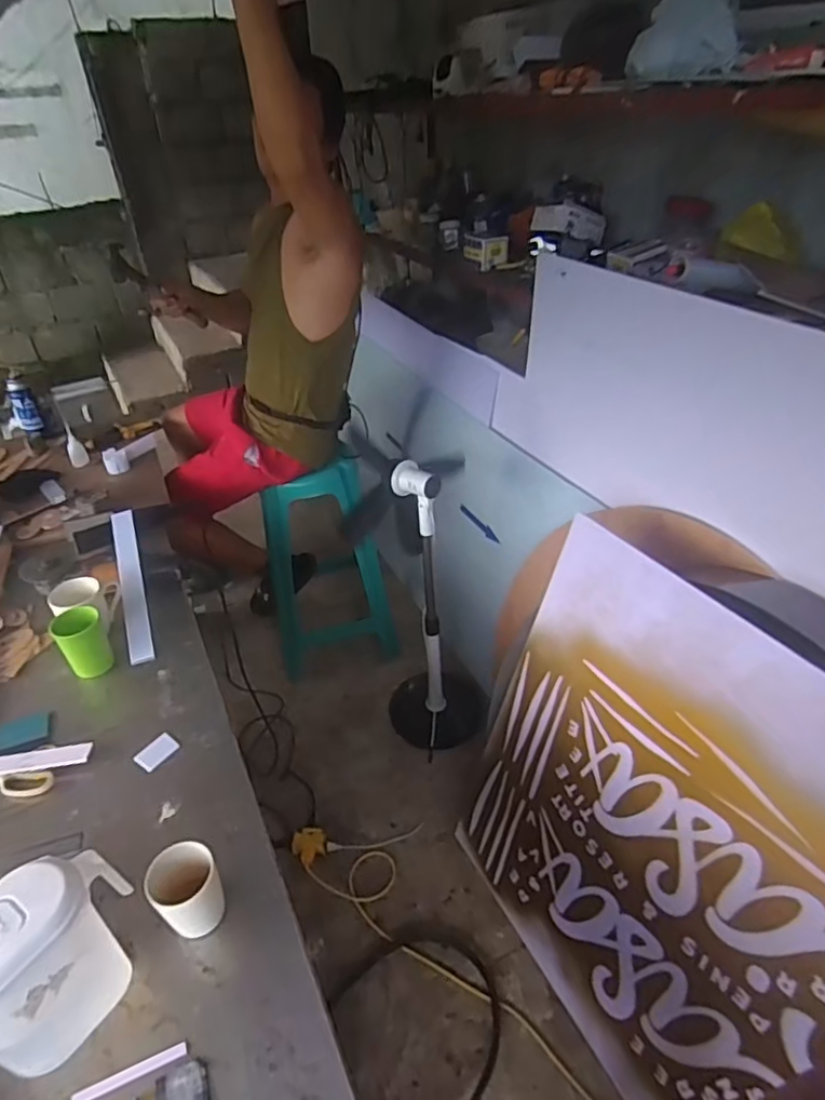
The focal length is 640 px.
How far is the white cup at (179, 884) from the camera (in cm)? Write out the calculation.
Endpoints: (187, 840), (187, 939)
Physical span ≈ 11.3 cm
Span in pixels = 939 − 840 = 99 px
Depth = focal length × physical span / span in pixels = 640 × 11.3 / 99 = 73.1 cm
